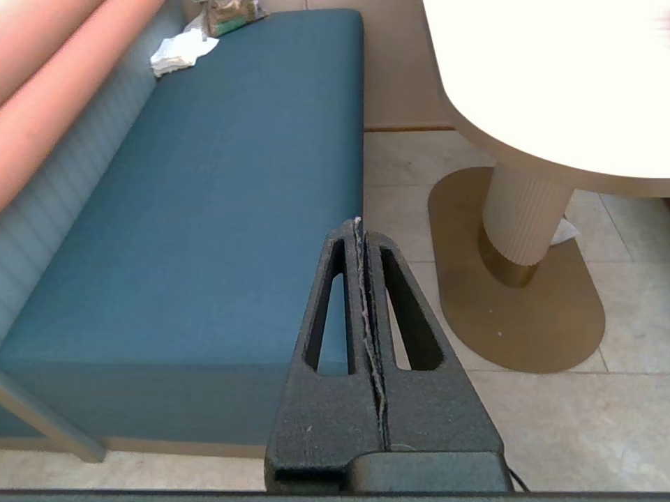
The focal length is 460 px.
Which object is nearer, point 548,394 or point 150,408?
point 150,408

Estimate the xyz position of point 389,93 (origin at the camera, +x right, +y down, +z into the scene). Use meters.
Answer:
(0.179, -0.539, 1.578)

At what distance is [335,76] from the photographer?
3.259 feet

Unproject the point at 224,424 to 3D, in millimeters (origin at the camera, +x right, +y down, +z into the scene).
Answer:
(-173, 269, 692)

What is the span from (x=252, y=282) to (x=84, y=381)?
0.257 metres

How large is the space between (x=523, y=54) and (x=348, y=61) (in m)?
0.655

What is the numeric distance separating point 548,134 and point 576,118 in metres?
0.037

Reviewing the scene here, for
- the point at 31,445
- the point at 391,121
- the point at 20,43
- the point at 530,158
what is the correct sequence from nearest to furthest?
the point at 530,158
the point at 20,43
the point at 31,445
the point at 391,121

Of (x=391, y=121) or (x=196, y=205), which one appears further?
(x=391, y=121)

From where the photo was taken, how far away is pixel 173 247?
0.660 m

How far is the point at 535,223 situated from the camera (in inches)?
40.50

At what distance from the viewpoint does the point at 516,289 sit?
46.33 inches

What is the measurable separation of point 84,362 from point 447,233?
101.6 cm

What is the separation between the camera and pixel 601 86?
0.421m

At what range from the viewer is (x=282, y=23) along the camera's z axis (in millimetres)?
1231

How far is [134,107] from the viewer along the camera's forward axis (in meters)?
0.962

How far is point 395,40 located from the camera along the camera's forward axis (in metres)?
1.434

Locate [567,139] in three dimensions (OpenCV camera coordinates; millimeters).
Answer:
(181, -88, 367)

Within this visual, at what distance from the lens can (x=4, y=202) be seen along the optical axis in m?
0.526

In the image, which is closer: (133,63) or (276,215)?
(276,215)

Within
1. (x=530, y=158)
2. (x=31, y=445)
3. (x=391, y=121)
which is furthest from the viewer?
(x=391, y=121)

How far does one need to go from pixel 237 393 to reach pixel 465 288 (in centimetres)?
75.8

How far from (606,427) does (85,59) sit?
1.164m
